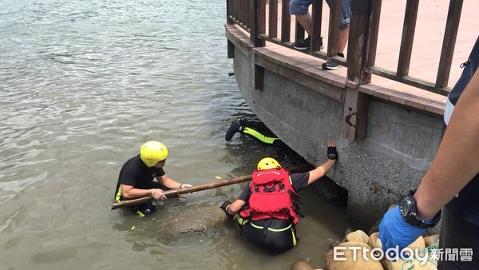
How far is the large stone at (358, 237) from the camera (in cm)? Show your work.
Edge pixels: (345, 235), (368, 237)
Real size ≈ 23.8 cm
Size in the image = √((368 - 345)² + (237 - 235)²) = 23 px
Focal length ≈ 410 px
Distance = focal length · real size / size in the image = 410 · 23.8 / 23 = 424.3 cm
